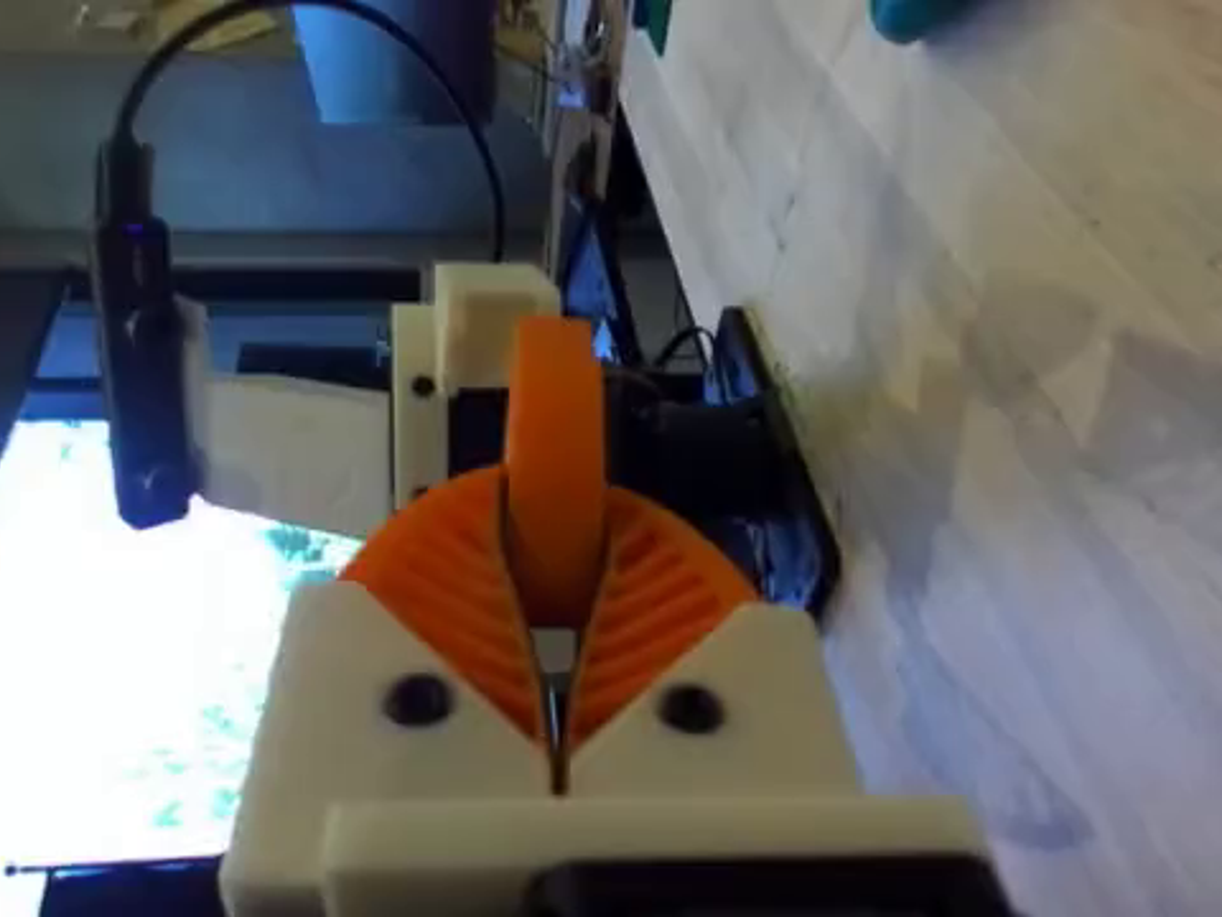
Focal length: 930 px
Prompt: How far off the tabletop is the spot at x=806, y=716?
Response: About 5.6 in

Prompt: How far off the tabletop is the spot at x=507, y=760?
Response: About 7.1 in

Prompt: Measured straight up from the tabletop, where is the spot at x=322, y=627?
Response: About 8.0 in

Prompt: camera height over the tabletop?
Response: About 7.5 in

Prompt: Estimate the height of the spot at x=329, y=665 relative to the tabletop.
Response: About 8.0 in

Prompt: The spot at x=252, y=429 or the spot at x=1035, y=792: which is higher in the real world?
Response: The spot at x=252, y=429

